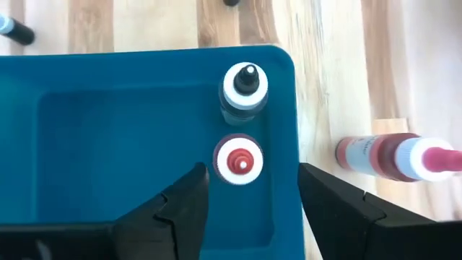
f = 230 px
Q1. Imagine showing someone this image flipped left-to-right; which object would they see farther left, the red cap located at column 240, row 160 or the pink-capped bottle located at column 393, row 158?
A1. the pink-capped bottle

Q2. If the pink-capped bottle located at column 393, row 158 drifted to the left in the image and the red cap located at column 240, row 160 didn't move, would the two get closer horizontally?
A2. yes

